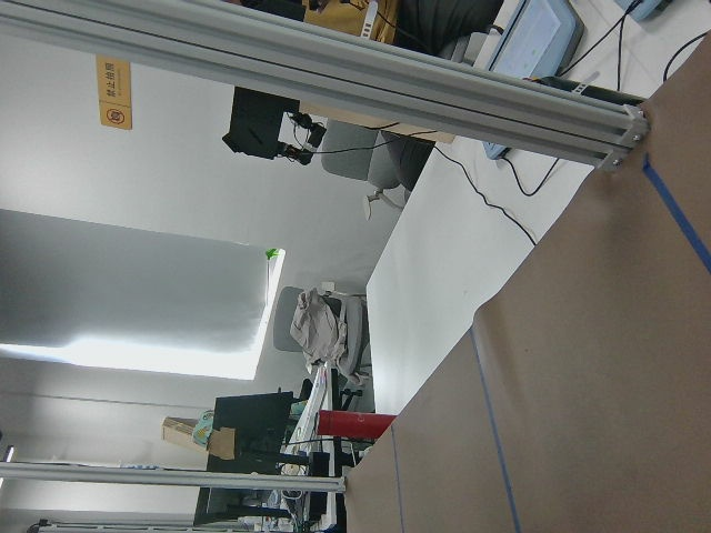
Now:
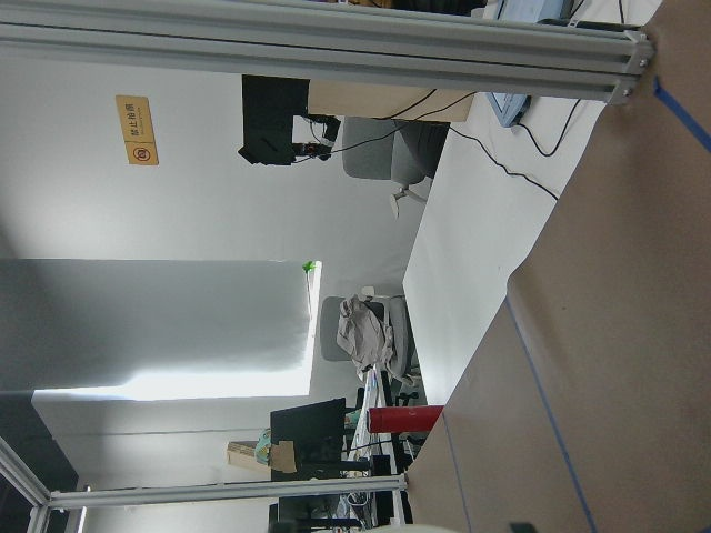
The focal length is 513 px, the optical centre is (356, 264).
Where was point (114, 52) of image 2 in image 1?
[129, 49]
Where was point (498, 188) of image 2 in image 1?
[475, 215]
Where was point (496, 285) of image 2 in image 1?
[460, 309]
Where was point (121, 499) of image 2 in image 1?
[55, 474]
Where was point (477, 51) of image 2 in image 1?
[487, 104]
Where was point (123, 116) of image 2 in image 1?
[101, 74]
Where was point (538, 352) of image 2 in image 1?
[495, 386]
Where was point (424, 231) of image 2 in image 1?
[395, 241]
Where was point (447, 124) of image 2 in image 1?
[432, 143]
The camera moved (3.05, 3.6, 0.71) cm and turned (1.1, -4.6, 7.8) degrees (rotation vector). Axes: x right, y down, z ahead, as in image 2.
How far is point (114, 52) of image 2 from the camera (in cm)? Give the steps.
Match in image 1: (129, 49)
Lens distortion: small
Corrected for the turn = (129, 49) rotated by (-1.1, 4.6, -7.8) degrees = (153, 96)
Shift in y = 96 - 52 = 44 px
Pixels from centre = 96 - 264 = -168 px
Depth = (focal length * move down - pixels from centre * move ahead) / shift = (513 * 3.6 - (-168) * 0.71) / 44 = (1846.8 - (-119.28)) / 44 = 1966.08 / 44 = 44.7 cm
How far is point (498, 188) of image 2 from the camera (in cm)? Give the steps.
Match in image 1: (475, 215)
Lens distortion: small
Corrected for the turn = (475, 215) rotated by (-1.1, 4.6, -7.8) degrees = (512, 205)
Shift in y = 205 - 188 = 17 px
Pixels from centre = 205 - 264 = -59 px
Depth = (focal length * move down - pixels from centre * move ahead) / shift = (513 * 3.6 - (-59) * 0.71) / 17 = (1846.8 - (-41.89)) / 17 = 1888.69 / 17 = 111.1 cm
